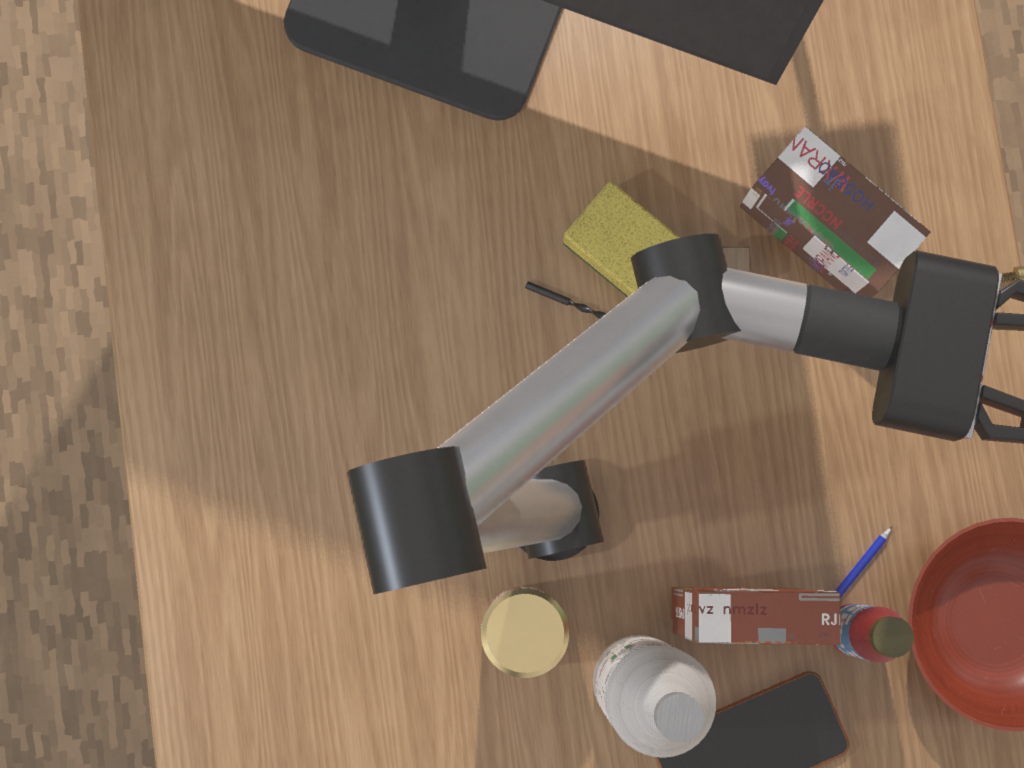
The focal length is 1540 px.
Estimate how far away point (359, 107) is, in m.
1.31
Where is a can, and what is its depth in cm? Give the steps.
Pixel: (524, 632)
Edge pixels: (525, 586), (525, 677)
Size in the image = 677 - 586 = 91 px
Real size ≈ 6.7 cm
Depth = focal length * real size / size in the image = 1540 * 6.7 / 91 = 113.4 cm
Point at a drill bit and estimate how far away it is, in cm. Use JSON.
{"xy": [562, 299], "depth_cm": 128.7}
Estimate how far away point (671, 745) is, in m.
1.04
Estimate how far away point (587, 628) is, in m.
1.26
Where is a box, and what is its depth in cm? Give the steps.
Pixel: (756, 615)
Edge pixels: (755, 643), (756, 588)
Size in the image = sqrt((756 - 755)^2 + (643 - 588)^2) = 55 px
Real size ≈ 3.9 cm
Depth = focal length * real size / size in the image = 1540 * 3.9 / 55 = 109.2 cm
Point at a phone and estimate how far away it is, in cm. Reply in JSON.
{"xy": [771, 730], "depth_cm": 124.5}
